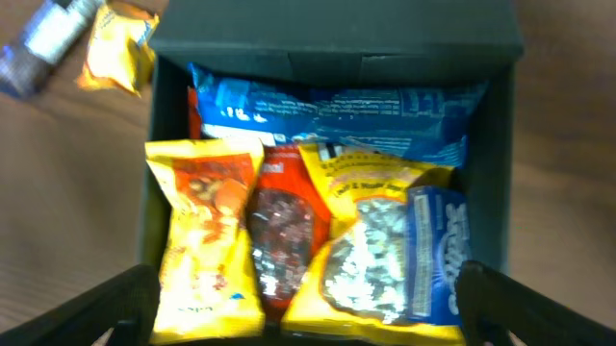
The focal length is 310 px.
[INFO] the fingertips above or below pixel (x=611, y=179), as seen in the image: below
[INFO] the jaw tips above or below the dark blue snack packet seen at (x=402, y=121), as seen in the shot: below
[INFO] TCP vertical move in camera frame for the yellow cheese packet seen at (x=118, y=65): up
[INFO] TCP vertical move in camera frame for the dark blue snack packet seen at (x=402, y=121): up
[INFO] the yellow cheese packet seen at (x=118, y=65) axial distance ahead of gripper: 6.9 inches
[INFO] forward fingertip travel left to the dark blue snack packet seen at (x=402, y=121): 3.9 inches
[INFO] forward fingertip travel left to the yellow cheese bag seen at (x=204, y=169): 3.5 inches
